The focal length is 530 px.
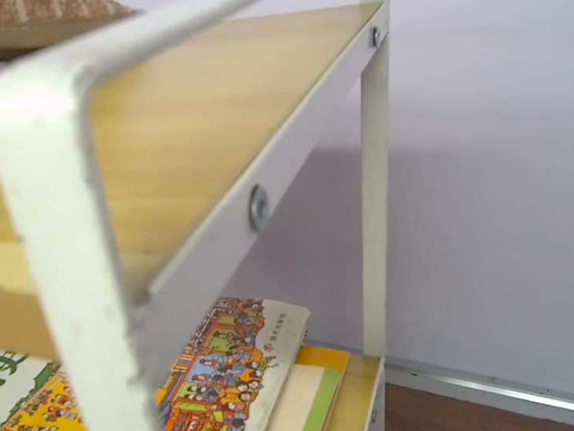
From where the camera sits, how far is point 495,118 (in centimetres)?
42.5

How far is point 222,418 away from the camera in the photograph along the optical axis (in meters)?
0.276

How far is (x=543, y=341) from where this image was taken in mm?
489

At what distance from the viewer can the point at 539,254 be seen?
457 mm

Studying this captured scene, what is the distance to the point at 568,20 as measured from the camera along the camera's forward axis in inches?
15.29

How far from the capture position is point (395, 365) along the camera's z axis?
543 millimetres

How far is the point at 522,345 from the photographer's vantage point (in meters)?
0.496

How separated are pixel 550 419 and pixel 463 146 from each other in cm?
24.0

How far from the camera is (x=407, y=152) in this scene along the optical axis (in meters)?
0.451

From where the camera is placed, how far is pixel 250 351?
0.325m

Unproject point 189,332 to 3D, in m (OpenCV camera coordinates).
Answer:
(-0.017, 0.019, 0.089)

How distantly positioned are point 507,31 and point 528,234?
0.474 ft

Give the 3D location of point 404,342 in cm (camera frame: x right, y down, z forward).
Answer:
(10.6, 11.5, 53.4)

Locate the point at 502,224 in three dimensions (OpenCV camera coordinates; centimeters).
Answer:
(16.0, 0.9, 45.5)

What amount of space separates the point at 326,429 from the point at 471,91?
25.5 cm
